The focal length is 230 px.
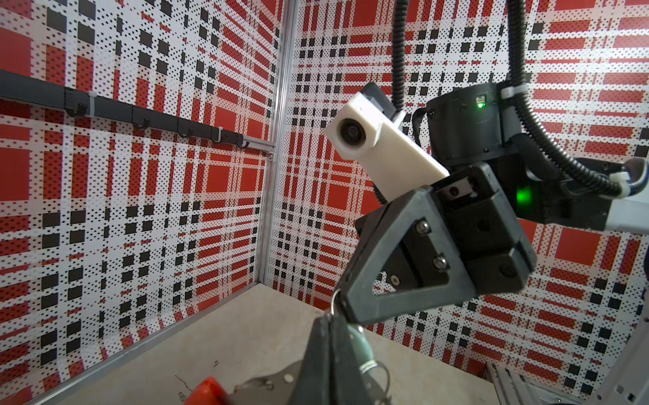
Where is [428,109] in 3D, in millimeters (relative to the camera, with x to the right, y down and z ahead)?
(95, -82, 219)

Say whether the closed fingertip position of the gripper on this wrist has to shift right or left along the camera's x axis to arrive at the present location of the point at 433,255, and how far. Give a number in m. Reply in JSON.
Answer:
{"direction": "right", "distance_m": 0.062}

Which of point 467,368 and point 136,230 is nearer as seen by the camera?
point 136,230

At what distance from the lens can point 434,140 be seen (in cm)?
21.8

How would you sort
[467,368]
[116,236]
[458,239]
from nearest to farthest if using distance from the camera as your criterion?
[458,239], [116,236], [467,368]

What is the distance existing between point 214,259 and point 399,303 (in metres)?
0.69

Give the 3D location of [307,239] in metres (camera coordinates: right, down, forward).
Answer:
(-0.074, 0.127, 0.790)

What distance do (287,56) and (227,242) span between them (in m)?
0.60

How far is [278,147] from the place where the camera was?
795 mm

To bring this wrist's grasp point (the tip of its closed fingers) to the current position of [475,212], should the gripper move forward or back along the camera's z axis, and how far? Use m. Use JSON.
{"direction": "forward", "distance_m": 0.038}

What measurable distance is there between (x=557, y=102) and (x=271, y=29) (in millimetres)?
770

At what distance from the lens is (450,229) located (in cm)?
14.0

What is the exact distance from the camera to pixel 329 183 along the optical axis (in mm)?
744

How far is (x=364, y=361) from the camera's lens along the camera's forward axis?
0.325 ft

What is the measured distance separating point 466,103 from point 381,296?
0.17 m

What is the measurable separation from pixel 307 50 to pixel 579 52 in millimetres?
680

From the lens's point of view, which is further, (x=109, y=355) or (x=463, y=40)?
(x=463, y=40)

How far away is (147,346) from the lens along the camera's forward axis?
1.625 ft

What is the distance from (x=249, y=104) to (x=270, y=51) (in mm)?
182

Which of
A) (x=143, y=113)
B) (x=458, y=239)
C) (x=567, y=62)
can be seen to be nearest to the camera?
(x=458, y=239)

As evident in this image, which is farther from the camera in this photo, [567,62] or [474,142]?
[567,62]

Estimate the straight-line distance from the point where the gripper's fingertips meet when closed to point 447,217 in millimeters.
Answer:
98

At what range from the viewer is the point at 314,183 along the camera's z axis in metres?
0.77

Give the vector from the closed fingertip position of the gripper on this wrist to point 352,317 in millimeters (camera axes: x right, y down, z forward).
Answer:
(11, -1, 9)

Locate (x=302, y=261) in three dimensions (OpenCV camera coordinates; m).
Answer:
(-0.096, 0.199, 0.804)

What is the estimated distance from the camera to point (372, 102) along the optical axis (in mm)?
160

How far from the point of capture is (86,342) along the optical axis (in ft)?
1.48
